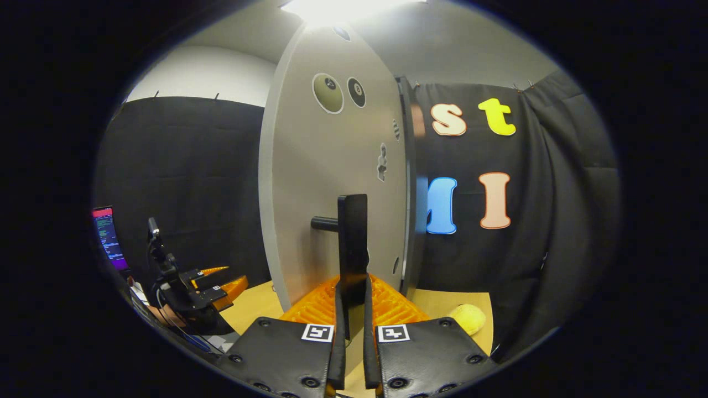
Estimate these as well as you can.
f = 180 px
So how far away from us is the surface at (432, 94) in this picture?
84.2 cm.
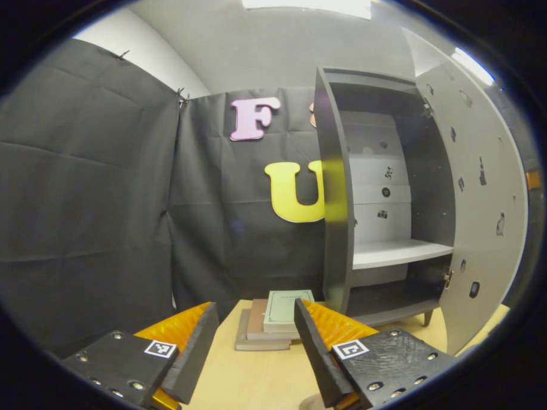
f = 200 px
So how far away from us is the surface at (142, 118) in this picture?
73.2 cm.
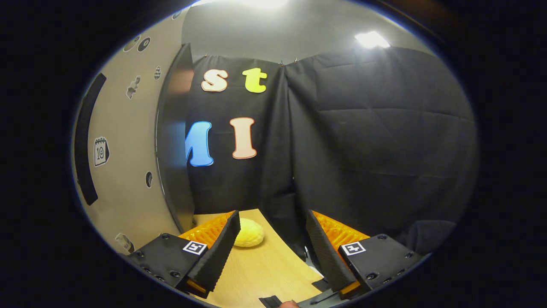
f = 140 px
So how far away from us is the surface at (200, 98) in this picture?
75.1 cm.
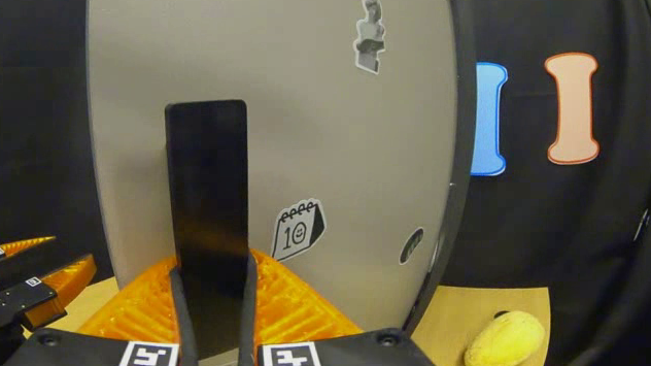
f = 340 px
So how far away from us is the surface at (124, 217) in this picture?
11.7 cm.
